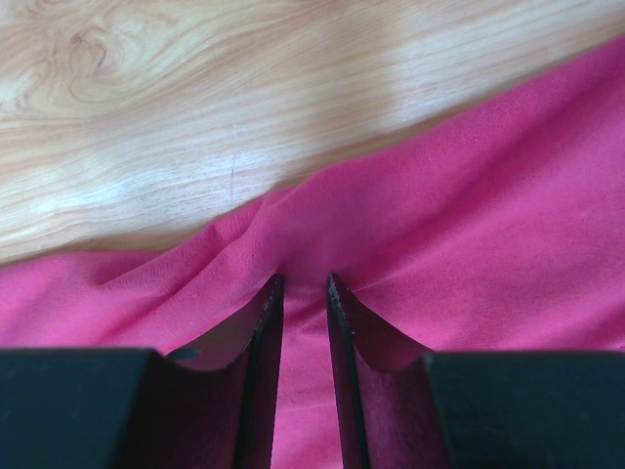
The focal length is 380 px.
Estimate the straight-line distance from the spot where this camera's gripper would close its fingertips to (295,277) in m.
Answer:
0.007

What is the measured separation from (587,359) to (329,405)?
15.6 centimetres

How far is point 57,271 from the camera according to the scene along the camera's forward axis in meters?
0.155

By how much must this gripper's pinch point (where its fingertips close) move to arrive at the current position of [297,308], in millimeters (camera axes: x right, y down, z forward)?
(-3, 9, 0)

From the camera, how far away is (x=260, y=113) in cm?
12.6

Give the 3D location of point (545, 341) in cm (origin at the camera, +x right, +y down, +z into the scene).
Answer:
(8.9, 4.1, 14.1)

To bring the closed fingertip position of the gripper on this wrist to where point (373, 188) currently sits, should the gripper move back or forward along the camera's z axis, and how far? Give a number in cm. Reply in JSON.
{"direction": "back", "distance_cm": 2.2}

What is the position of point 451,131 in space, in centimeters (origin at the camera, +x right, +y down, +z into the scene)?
(4.5, -3.2, 11.8)

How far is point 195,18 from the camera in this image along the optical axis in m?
0.115

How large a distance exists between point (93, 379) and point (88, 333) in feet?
0.511

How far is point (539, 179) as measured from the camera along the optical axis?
0.380 ft

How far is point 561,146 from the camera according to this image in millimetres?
112

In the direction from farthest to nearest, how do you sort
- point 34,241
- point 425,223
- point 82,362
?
point 34,241 > point 425,223 > point 82,362

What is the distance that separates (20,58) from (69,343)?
0.117 metres

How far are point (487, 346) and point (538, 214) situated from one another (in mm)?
54

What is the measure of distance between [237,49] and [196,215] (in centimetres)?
6.1

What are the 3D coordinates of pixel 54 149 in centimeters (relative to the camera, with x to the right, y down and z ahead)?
(-9.4, -3.1, 13.8)

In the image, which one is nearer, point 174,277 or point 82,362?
point 82,362

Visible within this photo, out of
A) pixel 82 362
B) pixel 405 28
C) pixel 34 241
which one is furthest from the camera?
pixel 34 241

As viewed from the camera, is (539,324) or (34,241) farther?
(34,241)

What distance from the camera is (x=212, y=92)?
12.4 centimetres

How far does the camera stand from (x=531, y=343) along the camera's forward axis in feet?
0.463

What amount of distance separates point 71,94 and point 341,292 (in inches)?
4.48

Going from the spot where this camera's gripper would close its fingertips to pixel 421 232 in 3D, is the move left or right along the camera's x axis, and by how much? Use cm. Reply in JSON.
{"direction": "right", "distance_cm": 4.1}

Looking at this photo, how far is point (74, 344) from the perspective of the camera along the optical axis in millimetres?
169

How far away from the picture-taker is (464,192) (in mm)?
125

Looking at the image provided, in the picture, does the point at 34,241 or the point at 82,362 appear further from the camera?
the point at 34,241
